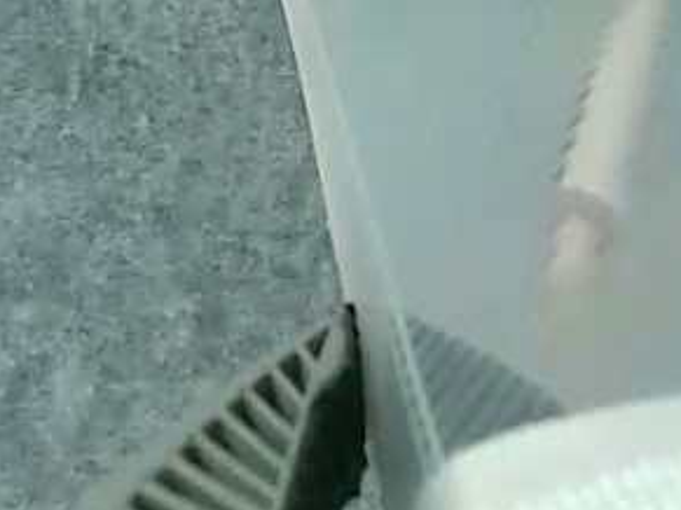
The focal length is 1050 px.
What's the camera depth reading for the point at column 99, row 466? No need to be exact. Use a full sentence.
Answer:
From where the picture was taken, the point at column 99, row 466 is about 11 in away.
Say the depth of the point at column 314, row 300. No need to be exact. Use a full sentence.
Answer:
The point at column 314, row 300 lies at roughly 10 in from the camera.
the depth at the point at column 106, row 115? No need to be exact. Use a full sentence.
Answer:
Measured from the camera, the point at column 106, row 115 is 10 in away.
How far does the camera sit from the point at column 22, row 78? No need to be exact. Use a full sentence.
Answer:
The depth at the point at column 22, row 78 is 10 in.
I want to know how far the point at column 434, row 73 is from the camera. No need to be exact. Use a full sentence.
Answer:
The estimated depth of the point at column 434, row 73 from the camera is 9 in.
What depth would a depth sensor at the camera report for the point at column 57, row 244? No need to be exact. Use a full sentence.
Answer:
The distance from the camera to the point at column 57, row 244 is 10 in.
